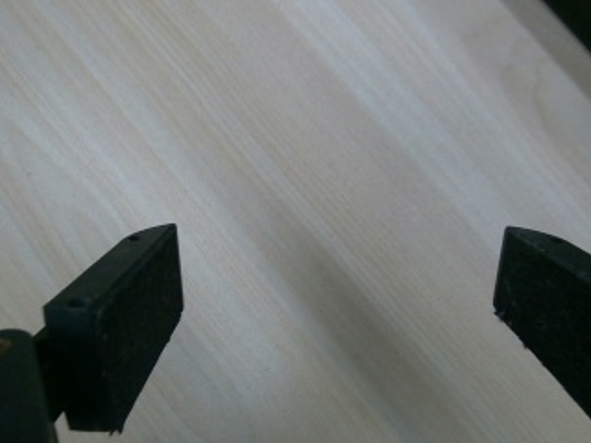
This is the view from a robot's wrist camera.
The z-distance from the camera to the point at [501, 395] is 15.9cm.
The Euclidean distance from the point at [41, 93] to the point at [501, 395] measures 23.4cm.
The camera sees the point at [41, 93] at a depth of 17.9cm.
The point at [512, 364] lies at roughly 16.0cm from the camera.
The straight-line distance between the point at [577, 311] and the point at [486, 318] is 9.5cm.
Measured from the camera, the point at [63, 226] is 17.4cm away.
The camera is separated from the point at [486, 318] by 16.2cm.
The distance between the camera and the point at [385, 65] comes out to 17.2cm.
